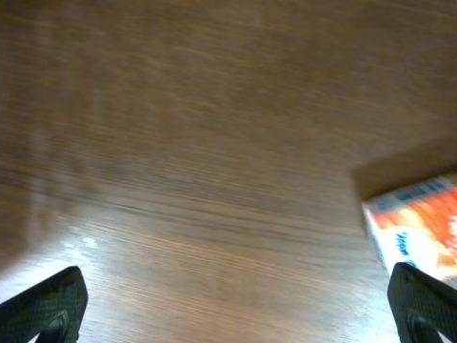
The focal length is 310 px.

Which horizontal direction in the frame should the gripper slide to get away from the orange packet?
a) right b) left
b
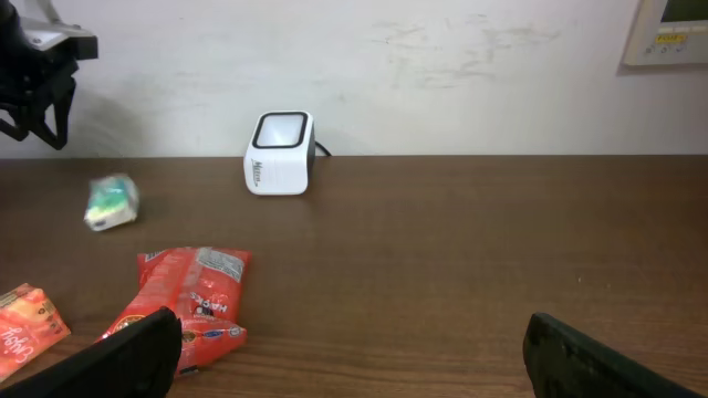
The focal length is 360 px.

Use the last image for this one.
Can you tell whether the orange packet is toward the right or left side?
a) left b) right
a
